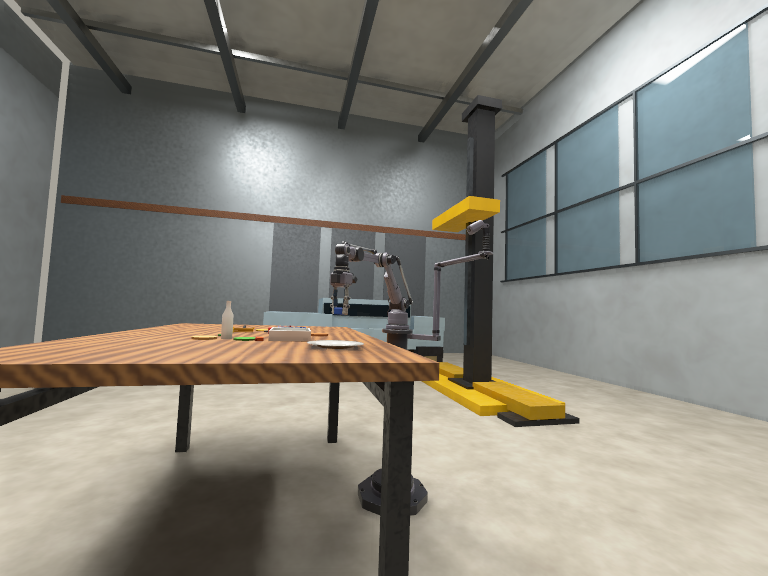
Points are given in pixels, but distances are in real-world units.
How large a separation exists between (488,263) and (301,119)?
6.072 metres

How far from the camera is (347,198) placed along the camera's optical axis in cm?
815.0

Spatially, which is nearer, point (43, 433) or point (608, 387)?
point (43, 433)

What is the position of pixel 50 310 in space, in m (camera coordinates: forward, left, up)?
(6.581, 6.440, -0.434)

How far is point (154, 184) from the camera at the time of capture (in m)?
7.147

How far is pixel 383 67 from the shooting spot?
21.741 ft

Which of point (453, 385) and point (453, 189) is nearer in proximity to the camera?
point (453, 385)

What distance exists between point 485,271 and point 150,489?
383.3 centimetres

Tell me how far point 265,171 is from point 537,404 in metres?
7.171

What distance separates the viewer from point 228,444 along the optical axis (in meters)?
2.460

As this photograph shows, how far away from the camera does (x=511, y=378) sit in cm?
541.6

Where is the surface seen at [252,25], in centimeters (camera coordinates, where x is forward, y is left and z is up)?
(574.3, 221.6, 442.4)

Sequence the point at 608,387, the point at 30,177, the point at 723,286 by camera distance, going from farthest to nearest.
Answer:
1. the point at 30,177
2. the point at 608,387
3. the point at 723,286

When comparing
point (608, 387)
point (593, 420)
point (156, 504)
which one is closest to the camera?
point (156, 504)

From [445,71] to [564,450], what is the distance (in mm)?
6841

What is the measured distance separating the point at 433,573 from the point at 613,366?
514.4cm

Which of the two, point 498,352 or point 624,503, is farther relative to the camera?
point 498,352

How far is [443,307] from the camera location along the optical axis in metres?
8.602

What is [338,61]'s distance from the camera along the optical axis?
21.352 ft

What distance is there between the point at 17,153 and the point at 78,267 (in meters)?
2.124

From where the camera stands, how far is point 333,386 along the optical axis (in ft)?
8.455

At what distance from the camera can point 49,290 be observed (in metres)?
6.595

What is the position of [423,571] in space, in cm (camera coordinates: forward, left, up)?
(131.9, -15.3, -109.7)
